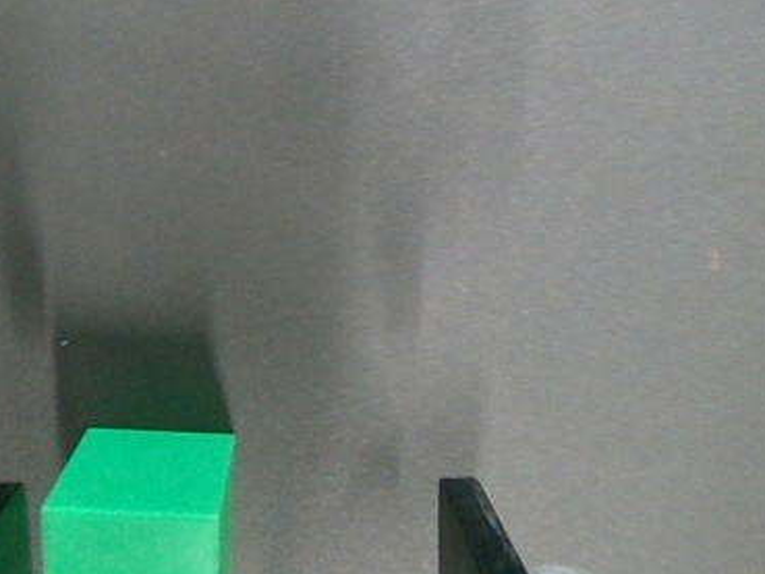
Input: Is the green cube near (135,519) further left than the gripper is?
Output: yes
